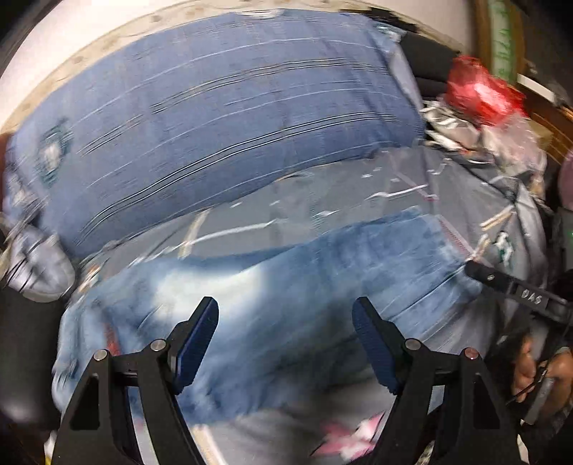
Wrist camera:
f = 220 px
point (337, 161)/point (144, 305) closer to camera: point (144, 305)
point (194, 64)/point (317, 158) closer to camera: point (194, 64)
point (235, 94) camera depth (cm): 36.8
